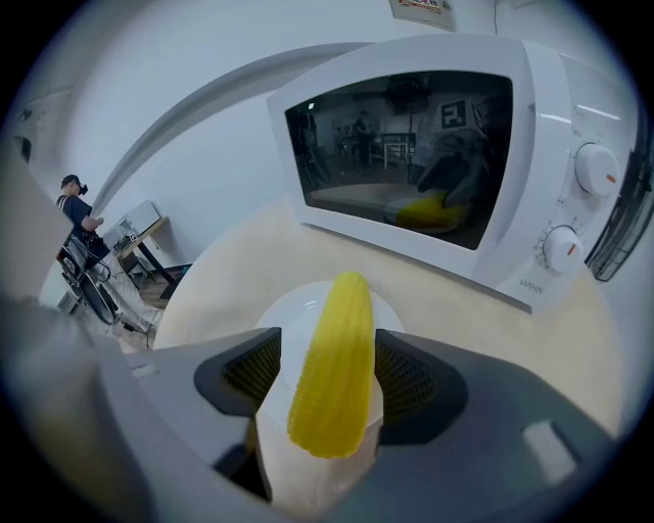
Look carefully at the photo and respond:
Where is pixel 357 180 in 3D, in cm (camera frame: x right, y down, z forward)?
(3.9, -9.9, 18.7)

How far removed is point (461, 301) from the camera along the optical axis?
0.146 m

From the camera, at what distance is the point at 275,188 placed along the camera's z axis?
0.975 meters

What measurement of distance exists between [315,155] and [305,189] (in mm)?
66

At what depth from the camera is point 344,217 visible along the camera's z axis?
237 mm

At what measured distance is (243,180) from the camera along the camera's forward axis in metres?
0.954

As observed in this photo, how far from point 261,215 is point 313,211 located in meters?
0.249

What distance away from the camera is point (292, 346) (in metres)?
0.139

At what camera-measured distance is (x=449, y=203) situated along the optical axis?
0.128 m

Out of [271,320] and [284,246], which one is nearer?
[271,320]

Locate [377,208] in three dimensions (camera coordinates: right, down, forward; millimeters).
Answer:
(66, -62, 192)

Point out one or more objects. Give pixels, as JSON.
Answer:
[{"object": "corn cob", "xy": [337, 347]}]

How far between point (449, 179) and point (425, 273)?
0.401 feet

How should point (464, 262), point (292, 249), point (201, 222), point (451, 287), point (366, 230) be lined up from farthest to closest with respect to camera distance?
point (201, 222) → point (292, 249) → point (366, 230) → point (451, 287) → point (464, 262)

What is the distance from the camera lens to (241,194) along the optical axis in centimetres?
101.7

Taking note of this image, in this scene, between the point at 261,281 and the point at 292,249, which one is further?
the point at 292,249

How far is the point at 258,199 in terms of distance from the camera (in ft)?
3.394

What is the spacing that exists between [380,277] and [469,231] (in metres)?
0.118
